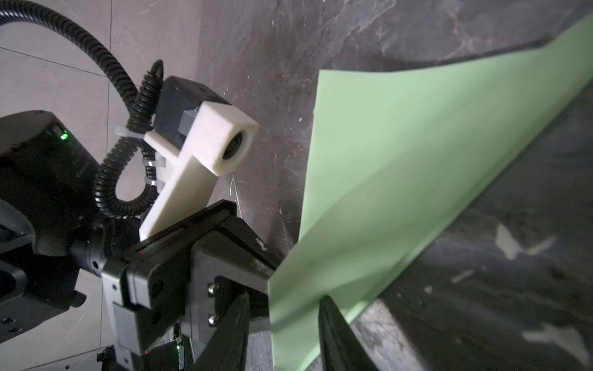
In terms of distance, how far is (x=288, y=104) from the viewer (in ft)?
0.55

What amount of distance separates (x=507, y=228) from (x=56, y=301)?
0.26m

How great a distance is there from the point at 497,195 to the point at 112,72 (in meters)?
0.18

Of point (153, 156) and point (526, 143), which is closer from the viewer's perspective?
point (526, 143)

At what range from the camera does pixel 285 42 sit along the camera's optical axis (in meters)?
0.18

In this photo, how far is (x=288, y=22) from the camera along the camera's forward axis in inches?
6.82

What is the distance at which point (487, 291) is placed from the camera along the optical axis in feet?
0.22

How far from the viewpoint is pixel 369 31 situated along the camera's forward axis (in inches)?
4.28

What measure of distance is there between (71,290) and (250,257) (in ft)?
0.52

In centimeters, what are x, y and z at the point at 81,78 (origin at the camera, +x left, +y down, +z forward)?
(45.6, -22.7, 46.7)

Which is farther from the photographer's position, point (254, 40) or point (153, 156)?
point (254, 40)

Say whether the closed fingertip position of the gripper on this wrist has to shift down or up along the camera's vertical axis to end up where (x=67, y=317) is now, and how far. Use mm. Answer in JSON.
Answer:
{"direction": "down", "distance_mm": 287}

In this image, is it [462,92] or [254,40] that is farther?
[254,40]

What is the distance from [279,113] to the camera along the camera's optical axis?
179mm

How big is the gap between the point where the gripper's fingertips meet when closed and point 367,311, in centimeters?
4.4

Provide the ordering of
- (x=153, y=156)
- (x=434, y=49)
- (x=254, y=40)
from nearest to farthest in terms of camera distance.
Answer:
(x=434, y=49) < (x=153, y=156) < (x=254, y=40)

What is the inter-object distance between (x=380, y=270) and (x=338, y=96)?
9.1cm

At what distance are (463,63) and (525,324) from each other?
8.1 centimetres

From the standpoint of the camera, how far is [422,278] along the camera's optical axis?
0.08 meters

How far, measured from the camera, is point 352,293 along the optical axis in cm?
10.1

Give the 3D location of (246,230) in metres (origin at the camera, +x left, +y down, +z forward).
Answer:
(0.026, 0.029, 0.145)

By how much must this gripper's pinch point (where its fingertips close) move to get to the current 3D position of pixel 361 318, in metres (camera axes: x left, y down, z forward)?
(-0.040, 0.012, 0.010)

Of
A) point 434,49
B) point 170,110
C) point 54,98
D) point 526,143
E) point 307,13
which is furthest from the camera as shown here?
point 54,98

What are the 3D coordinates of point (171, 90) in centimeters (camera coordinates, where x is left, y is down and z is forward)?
(5.5, -4.4, 10.2)

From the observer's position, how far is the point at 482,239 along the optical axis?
0.227ft

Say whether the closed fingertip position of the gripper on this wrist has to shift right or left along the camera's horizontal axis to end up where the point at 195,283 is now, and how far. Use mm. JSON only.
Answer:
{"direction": "left", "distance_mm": 50}

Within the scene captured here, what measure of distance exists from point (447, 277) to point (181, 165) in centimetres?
12.6
